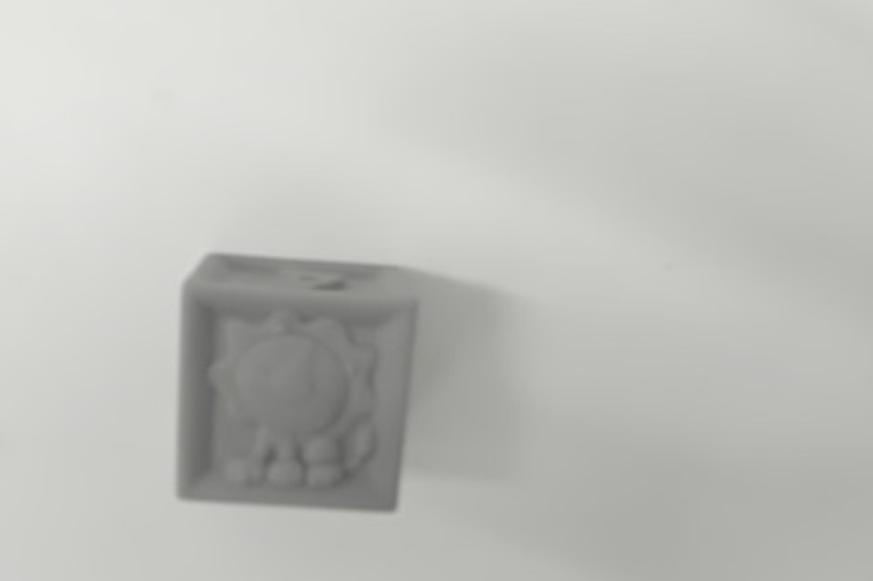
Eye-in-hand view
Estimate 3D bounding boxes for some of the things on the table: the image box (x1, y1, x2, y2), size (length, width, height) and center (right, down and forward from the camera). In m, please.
1. gray cube block: [179, 254, 417, 510], [0.053, 0.053, 0.053], [-0.036, 0.021, 0.244] m

